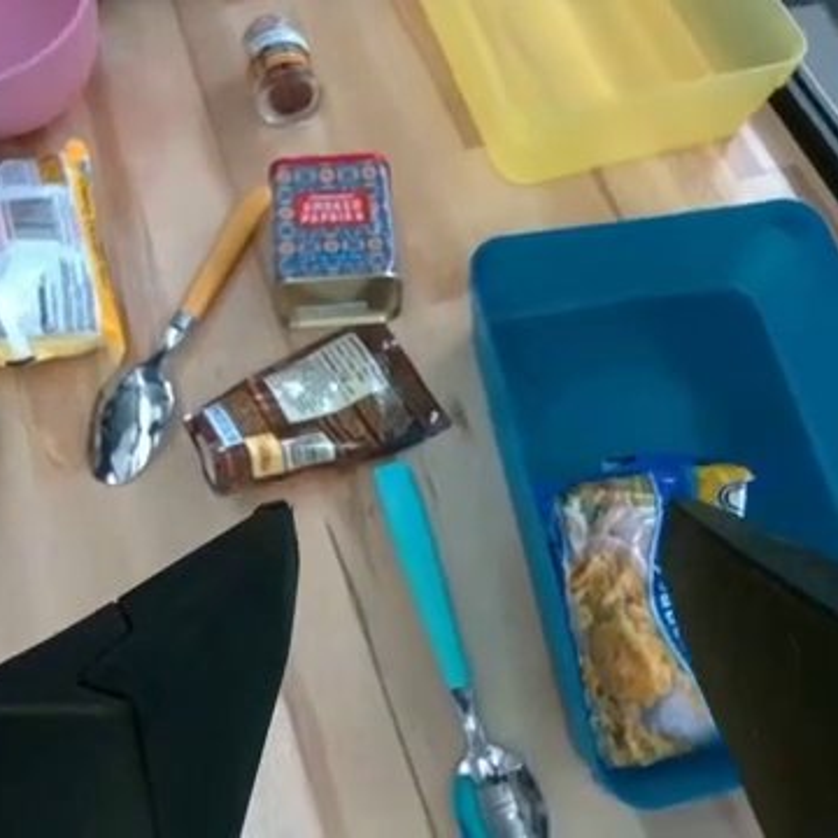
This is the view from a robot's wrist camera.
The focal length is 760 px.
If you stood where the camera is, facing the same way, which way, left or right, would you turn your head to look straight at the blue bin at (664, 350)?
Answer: right
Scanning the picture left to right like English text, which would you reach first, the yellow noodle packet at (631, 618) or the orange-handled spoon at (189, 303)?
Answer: the orange-handled spoon
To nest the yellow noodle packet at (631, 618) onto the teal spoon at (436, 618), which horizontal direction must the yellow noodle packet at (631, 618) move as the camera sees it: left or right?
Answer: left
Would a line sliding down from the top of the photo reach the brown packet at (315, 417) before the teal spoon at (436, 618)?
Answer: yes
